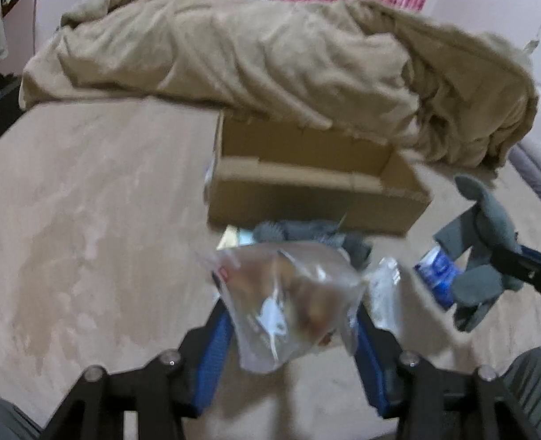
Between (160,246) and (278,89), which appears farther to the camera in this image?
(278,89)

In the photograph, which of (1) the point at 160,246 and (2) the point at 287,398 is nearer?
(2) the point at 287,398

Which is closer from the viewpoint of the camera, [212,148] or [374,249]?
[374,249]

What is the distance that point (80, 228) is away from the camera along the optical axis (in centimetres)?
23.5

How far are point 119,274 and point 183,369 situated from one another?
184 millimetres

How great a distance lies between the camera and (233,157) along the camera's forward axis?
348 millimetres

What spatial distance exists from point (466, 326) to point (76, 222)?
377 mm

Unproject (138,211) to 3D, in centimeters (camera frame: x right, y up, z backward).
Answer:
(-14.1, 1.1, -26.6)

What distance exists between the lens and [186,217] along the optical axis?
0.28 metres

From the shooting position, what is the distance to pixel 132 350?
0.589 feet

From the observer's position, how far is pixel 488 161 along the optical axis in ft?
2.30

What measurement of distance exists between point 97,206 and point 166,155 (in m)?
0.12

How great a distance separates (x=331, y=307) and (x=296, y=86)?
41.7 centimetres

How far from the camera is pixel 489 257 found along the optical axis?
0.525 feet

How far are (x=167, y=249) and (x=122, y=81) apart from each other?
39.2cm

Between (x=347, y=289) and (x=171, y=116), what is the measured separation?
0.42 m

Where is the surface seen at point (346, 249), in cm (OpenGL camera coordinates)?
(6.6, -2.5, -22.9)

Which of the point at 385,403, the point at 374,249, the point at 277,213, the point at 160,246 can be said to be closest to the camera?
the point at 385,403

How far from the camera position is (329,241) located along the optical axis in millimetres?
243

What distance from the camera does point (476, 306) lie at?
156mm

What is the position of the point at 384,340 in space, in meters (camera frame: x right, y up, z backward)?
(0.039, -0.041, -0.080)

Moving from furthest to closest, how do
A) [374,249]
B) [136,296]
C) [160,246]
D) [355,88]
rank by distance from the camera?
[355,88] > [374,249] > [160,246] > [136,296]

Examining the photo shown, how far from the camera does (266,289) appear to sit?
0.11 meters
